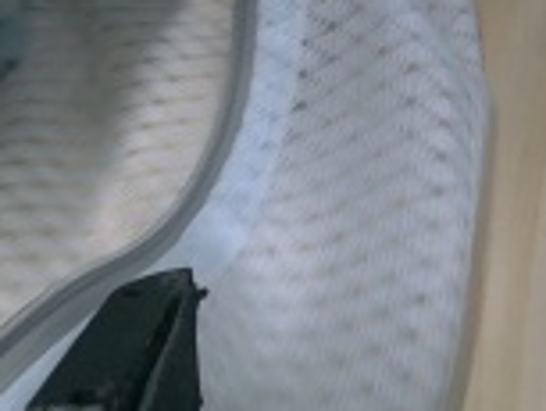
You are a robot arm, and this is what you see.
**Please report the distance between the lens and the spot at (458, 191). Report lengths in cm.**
14.6 cm

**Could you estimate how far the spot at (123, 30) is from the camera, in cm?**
17.9 cm

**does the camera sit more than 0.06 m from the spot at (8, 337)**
yep

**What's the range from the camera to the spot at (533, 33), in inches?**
7.1 in

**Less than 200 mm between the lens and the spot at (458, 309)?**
yep

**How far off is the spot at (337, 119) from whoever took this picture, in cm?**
16.0 cm

